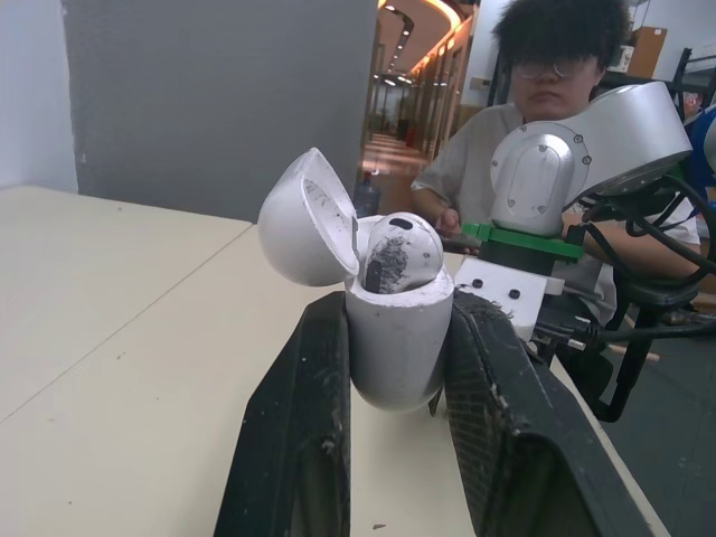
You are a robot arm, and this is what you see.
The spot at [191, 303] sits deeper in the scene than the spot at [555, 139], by 12.5 cm.
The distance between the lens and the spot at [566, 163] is 24.4 cm.
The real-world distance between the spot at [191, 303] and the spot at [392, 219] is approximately 32.9 cm.
